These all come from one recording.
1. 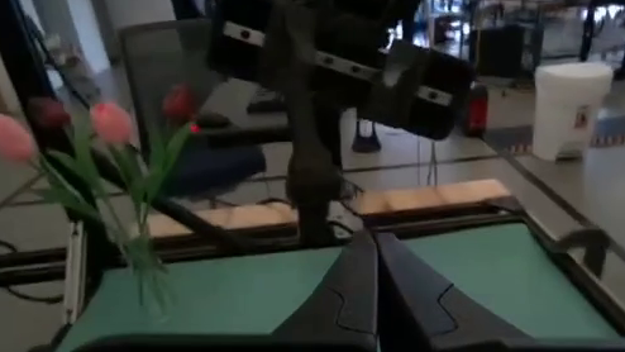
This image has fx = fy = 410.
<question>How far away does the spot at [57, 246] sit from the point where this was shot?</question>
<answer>0.8 metres.</answer>
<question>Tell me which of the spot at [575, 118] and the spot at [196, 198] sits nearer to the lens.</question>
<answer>The spot at [196, 198].</answer>
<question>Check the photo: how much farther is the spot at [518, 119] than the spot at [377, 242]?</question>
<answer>3.2 metres.</answer>
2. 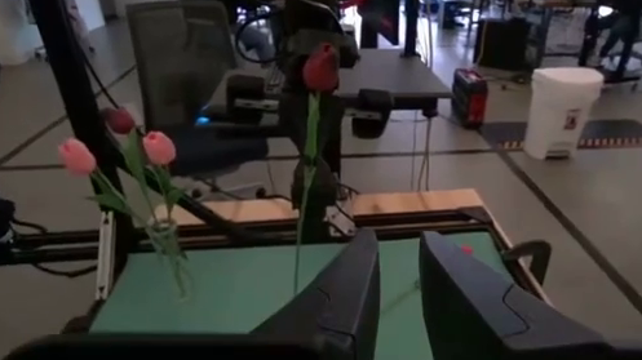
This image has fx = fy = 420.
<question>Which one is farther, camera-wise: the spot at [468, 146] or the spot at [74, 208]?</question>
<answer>The spot at [468, 146].</answer>
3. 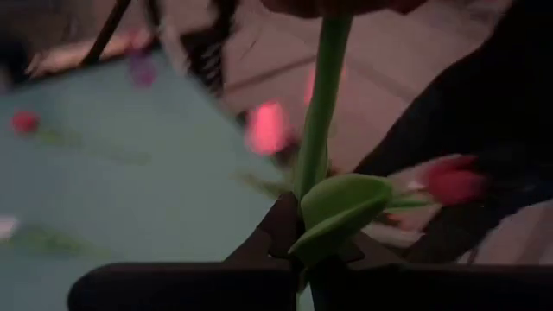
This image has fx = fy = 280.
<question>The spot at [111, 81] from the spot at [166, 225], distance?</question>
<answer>0.5 metres.</answer>
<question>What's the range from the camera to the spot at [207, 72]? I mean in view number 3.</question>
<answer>1.0 metres.</answer>
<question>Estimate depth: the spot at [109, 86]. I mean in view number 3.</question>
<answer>0.7 metres.</answer>
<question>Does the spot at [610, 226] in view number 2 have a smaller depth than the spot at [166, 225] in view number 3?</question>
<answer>No.</answer>
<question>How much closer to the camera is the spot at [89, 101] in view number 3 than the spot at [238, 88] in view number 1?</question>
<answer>0.8 metres.</answer>
